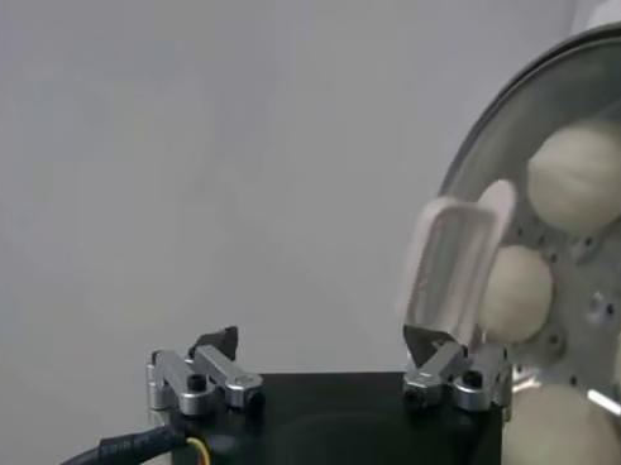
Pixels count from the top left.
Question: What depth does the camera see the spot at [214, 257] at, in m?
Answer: 0.605

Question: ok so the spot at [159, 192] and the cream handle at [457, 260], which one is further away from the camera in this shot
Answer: spot at [159, 192]

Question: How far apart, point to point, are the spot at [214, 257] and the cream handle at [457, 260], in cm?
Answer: 41.6

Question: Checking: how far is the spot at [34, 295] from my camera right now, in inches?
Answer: 23.2

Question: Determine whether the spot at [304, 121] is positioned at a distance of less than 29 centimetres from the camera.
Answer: No

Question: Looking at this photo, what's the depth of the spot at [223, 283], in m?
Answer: 0.611

